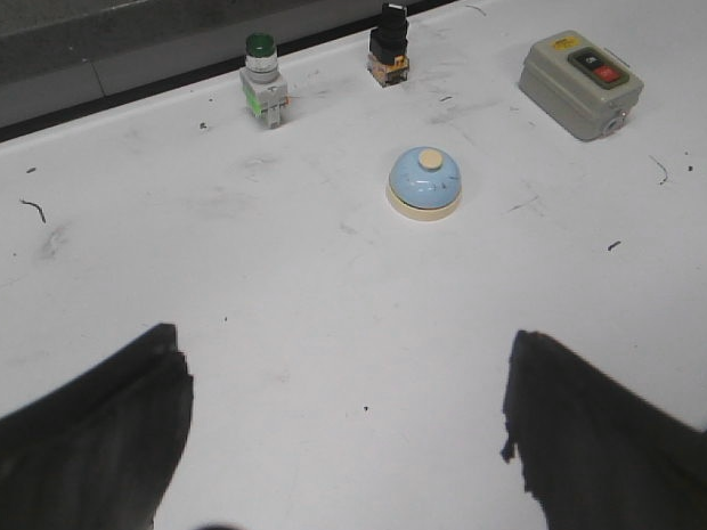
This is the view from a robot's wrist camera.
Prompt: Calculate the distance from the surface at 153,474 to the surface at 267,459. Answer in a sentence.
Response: I get 27.3 cm.

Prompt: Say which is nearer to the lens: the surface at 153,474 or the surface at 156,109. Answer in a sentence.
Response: The surface at 153,474 is closer to the camera.

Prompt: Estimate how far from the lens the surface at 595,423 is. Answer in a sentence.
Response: That's 8.4 cm.

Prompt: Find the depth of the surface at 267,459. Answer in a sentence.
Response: I'd estimate 35.3 cm.

